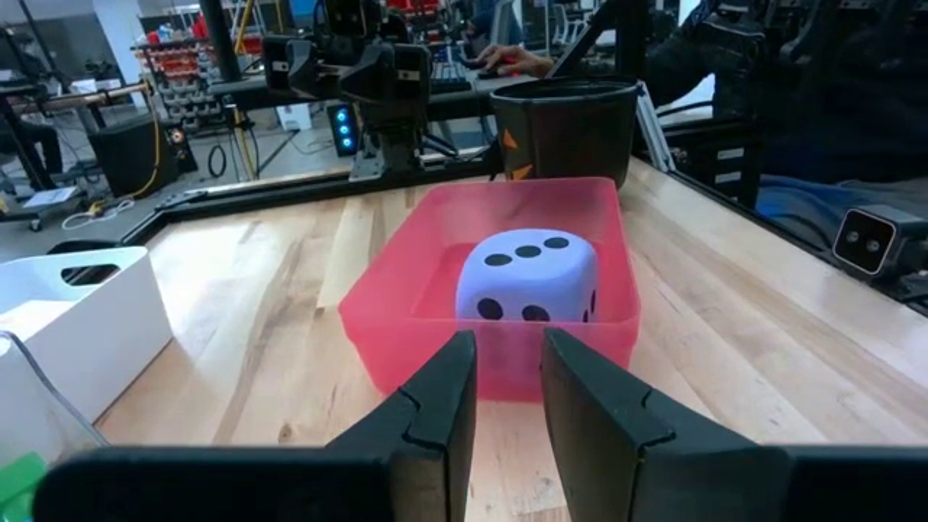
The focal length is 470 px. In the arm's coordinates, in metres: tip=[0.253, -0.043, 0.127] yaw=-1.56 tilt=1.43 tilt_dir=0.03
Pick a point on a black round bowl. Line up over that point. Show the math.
Black round bowl: pixel (564, 131)
Where the gripper would land: below the picture
Gap right in the picture ≈ 0.087 m
Gap up in the picture ≈ 0.429 m
Picture right, in the arm's axes = (cos(yaw), sin(yaw)) = (cos(-1.56), sin(-1.56)) = (0.011, -1.000)
Picture up, in the arm's axes = (-sin(yaw), cos(yaw)) = (1.000, 0.011)
Move = gap right × picture right + gap up × picture up = 0.087 × (0.011, -1.000) + 0.429 × (1.000, 0.011) = (0.430, -0.082) m
Target = tip + move = (0.253, -0.043) + (0.430, -0.082) = (0.683, -0.125) m
Distance to move = √(0.430² + (-0.082)²) = 0.438 m
Lined up before moving (within 0.02 m)? 0.438 ≥ 0.02, so no
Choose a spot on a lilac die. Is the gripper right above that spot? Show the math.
Lilac die: pixel (528, 276)
Where the gripper would land: below the picture
Gap right in the picture ≈ 0.017 m
Gap up in the picture ≈ 0.157 m
Picture right, in the arm's axes = (cos(yaw), sin(yaw)) = (cos(-1.56), sin(-1.56)) = (0.011, -1.000)
Picture up, in the arm's axes = (-sin(yaw), cos(yaw)) = (1.000, 0.011)
Move = gap right × picture right + gap up × picture up = 0.017 × (0.011, -1.000) + 0.157 × (1.000, 0.011) = (0.157, -0.015) m
Target = tip + move = (0.253, -0.043) + (0.157, -0.015) = (0.410, -0.058) m
Distance to move = √(0.157² + (-0.015)²) = 0.158 m
Lined up (within 0.02 m)? 0.158 ≥ 0.02, so no
